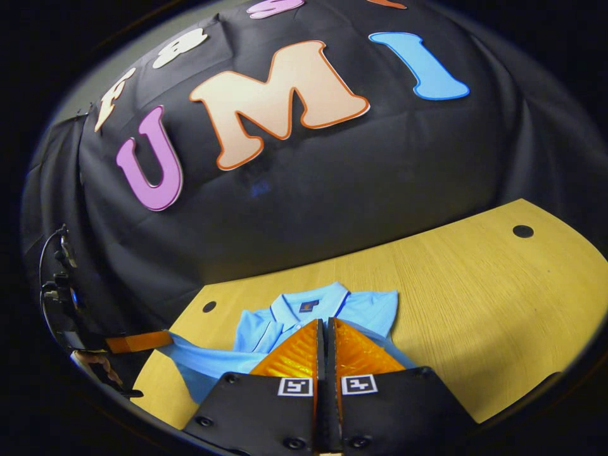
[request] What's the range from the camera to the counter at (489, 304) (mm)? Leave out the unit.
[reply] 183
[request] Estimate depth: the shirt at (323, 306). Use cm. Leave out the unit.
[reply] 35.0
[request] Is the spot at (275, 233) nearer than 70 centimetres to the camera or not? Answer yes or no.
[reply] Yes
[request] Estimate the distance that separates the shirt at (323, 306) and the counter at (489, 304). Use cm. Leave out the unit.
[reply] 29.2
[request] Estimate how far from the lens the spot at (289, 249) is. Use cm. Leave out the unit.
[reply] 50.6
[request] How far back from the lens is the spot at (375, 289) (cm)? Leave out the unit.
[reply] 34.4
